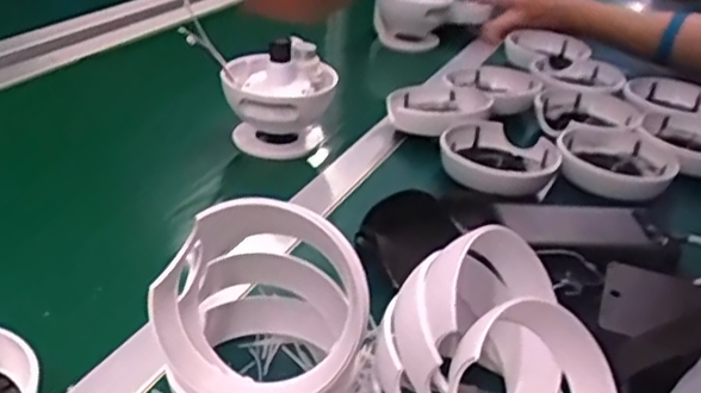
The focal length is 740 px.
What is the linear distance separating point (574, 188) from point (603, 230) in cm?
12.9

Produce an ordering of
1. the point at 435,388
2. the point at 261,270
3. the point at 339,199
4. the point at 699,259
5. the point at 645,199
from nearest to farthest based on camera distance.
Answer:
the point at 435,388
the point at 261,270
the point at 699,259
the point at 645,199
the point at 339,199

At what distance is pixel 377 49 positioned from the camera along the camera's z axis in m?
1.249

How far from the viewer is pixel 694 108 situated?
0.884 meters

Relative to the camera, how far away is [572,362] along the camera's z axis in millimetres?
460

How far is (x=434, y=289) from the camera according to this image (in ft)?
1.361

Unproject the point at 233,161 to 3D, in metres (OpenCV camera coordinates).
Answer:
(-0.126, -0.038, 0.799)

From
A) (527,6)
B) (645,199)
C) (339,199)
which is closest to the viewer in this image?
(645,199)

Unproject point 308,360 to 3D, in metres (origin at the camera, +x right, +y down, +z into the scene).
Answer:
(-0.029, 0.111, 0.503)

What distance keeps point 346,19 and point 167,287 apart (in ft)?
5.049

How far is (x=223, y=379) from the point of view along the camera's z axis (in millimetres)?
435

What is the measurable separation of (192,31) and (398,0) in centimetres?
47.7

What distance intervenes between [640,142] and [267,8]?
2.894ft

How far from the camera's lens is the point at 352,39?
6.171 ft

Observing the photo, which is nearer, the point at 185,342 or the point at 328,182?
the point at 185,342

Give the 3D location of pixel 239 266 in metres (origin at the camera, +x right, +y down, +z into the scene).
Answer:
(-0.076, 0.047, 0.503)

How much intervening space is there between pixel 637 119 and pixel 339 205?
36.4 cm

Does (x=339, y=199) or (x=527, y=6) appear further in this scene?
(x=527, y=6)

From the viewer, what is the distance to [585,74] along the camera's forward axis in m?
1.121

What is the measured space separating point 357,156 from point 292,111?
0.134 meters

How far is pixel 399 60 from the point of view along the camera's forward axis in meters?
1.185

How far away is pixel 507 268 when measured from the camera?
48.1 cm

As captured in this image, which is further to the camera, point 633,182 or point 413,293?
point 633,182
